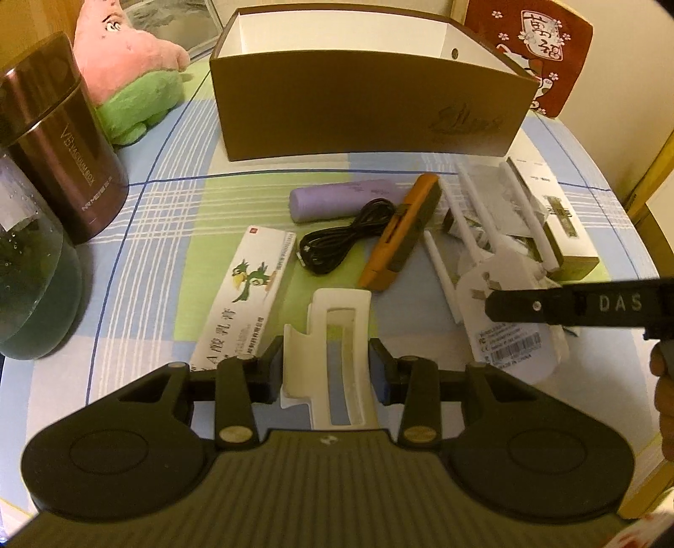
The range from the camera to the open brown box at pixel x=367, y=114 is 27.4 cm.
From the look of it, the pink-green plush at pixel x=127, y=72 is 24.1 cm from the camera.
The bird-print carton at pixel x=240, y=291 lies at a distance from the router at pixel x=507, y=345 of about 17.3 cm.
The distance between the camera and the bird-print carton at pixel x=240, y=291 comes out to 19.8 cm.
